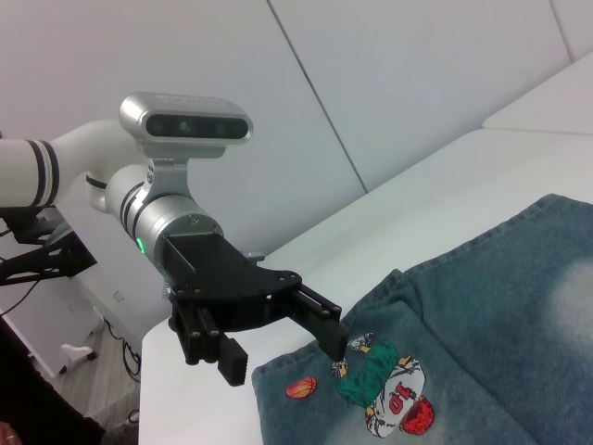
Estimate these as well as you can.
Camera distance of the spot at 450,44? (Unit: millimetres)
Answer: roughly 854 mm
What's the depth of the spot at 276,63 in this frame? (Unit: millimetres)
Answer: roughly 806 mm
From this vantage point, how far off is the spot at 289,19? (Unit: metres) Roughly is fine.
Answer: roughly 0.79 m
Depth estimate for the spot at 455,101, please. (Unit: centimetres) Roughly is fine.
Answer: roughly 88 cm
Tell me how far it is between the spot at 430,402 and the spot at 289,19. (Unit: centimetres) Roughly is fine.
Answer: roughly 59 cm
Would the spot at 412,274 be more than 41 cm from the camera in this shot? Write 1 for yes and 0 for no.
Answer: 1
